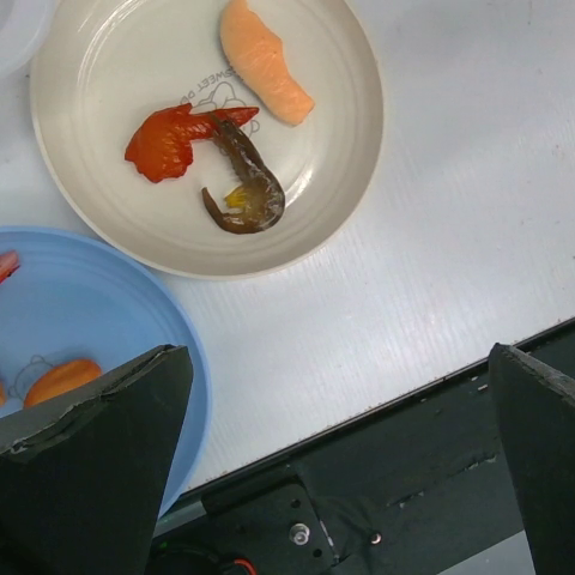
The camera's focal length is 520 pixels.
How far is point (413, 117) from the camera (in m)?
0.344
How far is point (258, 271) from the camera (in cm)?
31.1
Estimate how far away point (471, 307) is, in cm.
36.4
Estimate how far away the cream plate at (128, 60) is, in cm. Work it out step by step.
Physical span ≈ 19.3 cm
Edge pixels: (38, 138), (380, 138)
Span in pixels = 380 - 38 = 342 px
Depth = focal length × physical span / span in pixels = 520 × 19.3 / 342 = 29.3 cm
